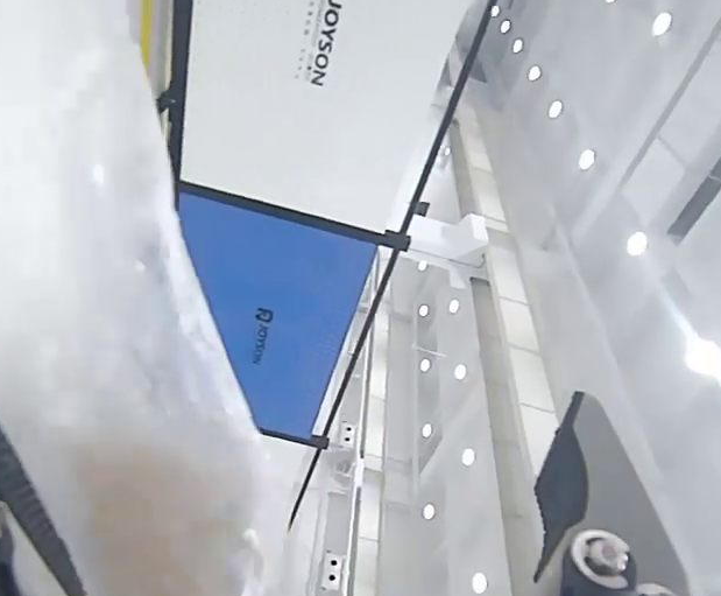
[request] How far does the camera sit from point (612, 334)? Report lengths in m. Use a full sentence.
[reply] Point (612, 334) lies at roughly 6.57 meters from the camera.
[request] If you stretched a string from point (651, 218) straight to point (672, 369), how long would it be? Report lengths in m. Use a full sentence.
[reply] Going straight from point (651, 218) to point (672, 369) covers 1.71 meters.
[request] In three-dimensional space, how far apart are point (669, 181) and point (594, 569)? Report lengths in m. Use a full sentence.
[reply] The vector from point (669, 181) to point (594, 569) has a length of 7.20 meters.
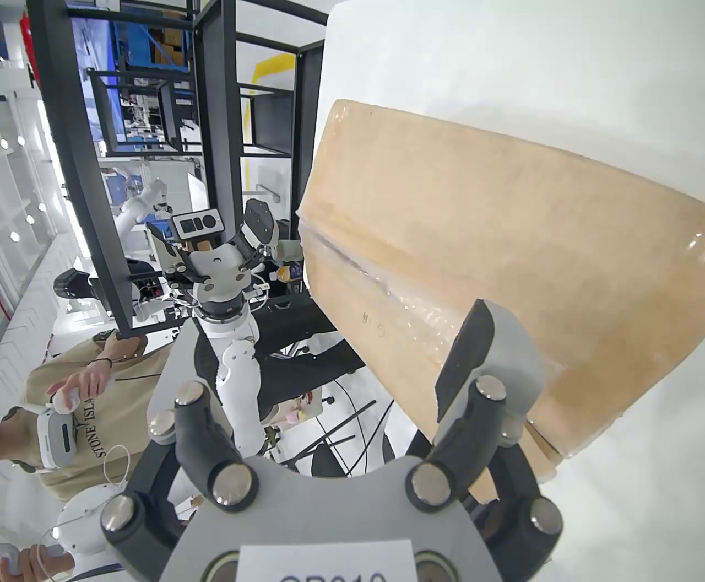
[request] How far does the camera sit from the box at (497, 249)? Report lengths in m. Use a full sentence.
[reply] The box at (497, 249) lies at roughly 0.16 meters from the camera.
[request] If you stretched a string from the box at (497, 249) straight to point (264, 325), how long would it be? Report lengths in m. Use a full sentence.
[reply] Going straight from the box at (497, 249) to point (264, 325) covers 0.84 meters.
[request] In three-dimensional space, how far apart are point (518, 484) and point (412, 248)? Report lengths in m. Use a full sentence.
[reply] The vector from point (518, 484) to point (412, 248) has a length of 0.16 meters.
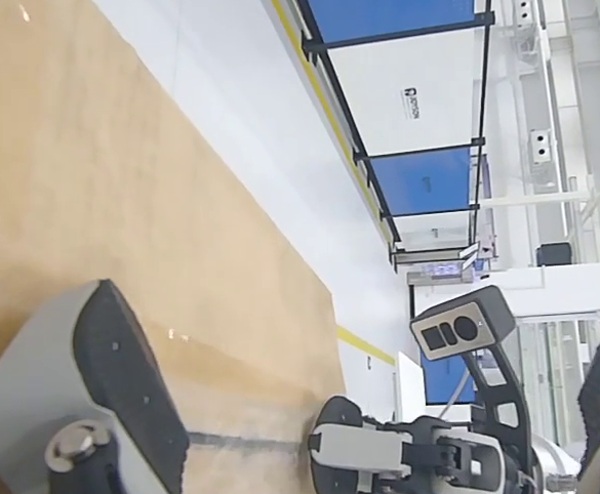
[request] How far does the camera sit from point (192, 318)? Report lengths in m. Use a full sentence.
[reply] Point (192, 318) lies at roughly 0.18 meters from the camera.
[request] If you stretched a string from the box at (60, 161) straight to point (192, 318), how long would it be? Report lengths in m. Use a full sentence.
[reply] Going straight from the box at (60, 161) to point (192, 318) covers 0.07 meters.
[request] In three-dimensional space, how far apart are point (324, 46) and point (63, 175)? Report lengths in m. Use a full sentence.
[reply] The vector from point (324, 46) to point (63, 175) has a length of 3.32 meters.
